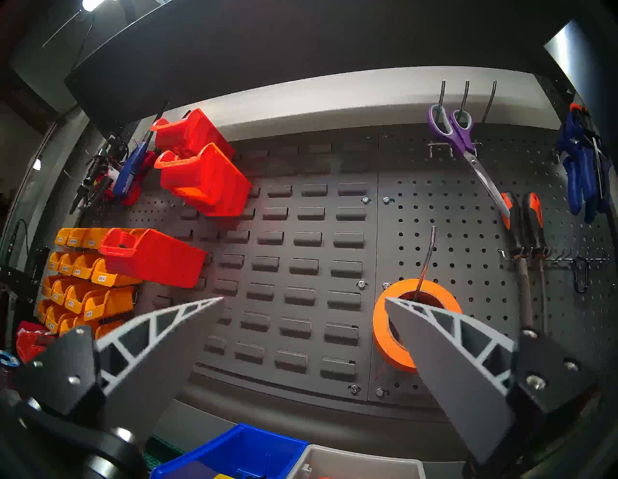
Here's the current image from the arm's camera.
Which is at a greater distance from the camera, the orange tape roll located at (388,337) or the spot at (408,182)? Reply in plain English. Ranking the orange tape roll located at (388,337) and the spot at (408,182) by depth, the farther comes out as the spot at (408,182).
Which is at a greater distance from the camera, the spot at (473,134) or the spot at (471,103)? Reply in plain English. Ranking the spot at (473,134) and the spot at (471,103) by depth, the farther comes out as the spot at (471,103).
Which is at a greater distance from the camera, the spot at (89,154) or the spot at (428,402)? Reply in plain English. Ranking the spot at (89,154) and the spot at (428,402) by depth, the farther comes out as the spot at (89,154).
